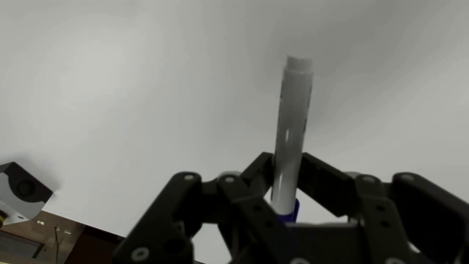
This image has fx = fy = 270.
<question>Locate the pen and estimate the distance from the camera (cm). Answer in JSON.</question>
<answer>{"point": [291, 136], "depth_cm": 15}</answer>
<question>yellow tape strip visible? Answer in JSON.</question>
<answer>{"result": false}</answer>
